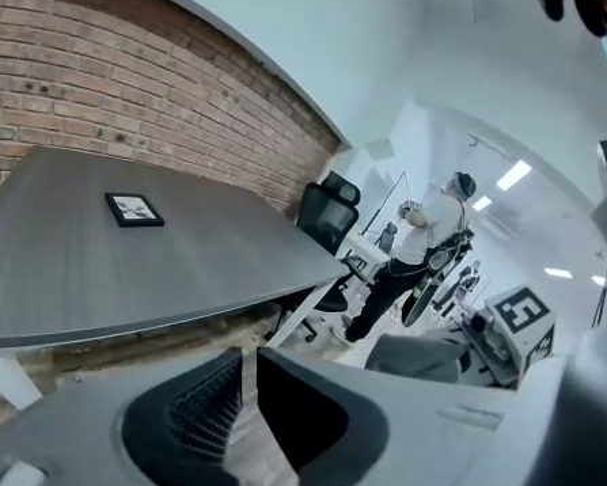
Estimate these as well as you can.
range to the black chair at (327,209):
1.70 metres
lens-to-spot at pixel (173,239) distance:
0.43 metres
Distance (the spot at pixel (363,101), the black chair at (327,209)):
0.91 metres
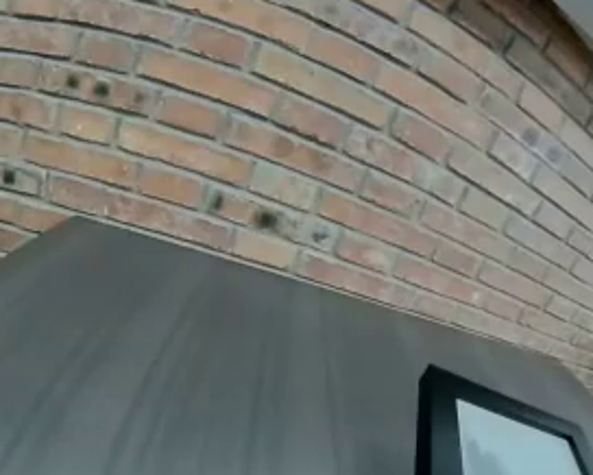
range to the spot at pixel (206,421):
0.30 metres
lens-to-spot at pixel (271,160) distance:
0.62 metres
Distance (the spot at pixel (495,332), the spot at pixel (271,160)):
0.63 metres
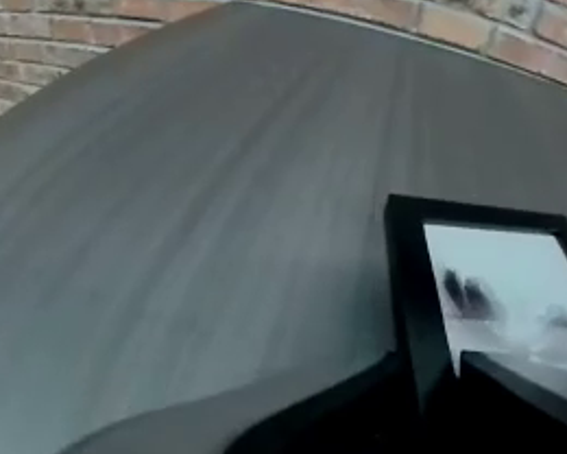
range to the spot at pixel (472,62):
0.40 metres
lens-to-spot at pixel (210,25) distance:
0.40 metres
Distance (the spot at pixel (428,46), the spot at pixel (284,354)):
0.48 metres
